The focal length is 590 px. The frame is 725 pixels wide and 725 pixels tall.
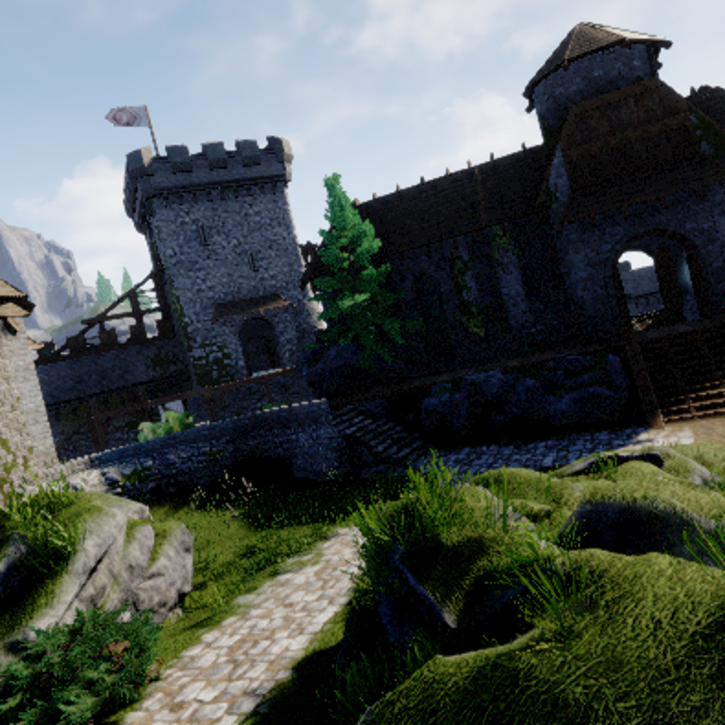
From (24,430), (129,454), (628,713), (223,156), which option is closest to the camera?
(628,713)

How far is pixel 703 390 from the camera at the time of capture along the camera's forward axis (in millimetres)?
17598

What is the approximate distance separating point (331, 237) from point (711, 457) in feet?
56.2

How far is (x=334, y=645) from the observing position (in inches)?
318

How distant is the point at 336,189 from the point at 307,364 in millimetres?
7919

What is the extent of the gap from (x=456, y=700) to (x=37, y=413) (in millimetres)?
20110

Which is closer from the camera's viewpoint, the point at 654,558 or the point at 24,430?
the point at 654,558

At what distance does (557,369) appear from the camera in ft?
65.3

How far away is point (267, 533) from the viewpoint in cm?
1520

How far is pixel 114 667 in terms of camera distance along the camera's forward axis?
26.8 ft

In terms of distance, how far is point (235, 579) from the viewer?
12.0 meters

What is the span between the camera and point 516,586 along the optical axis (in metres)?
5.87

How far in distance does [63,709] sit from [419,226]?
2393 centimetres

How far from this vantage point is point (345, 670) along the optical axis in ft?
21.9

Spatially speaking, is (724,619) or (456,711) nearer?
(724,619)

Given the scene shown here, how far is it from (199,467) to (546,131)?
2115 cm

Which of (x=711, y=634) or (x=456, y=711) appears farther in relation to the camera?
(x=456, y=711)

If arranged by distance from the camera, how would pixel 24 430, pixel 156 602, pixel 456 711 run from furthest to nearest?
pixel 24 430
pixel 156 602
pixel 456 711

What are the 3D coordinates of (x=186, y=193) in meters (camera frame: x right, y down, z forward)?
(-12.65, -12.28, 42.12)

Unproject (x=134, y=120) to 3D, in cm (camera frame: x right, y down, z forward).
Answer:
(-1638, -1760, 4208)

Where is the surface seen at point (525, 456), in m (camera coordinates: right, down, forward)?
(4.68, 2.62, 16.80)

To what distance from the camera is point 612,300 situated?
22.0 meters

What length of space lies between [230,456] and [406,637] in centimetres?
1564
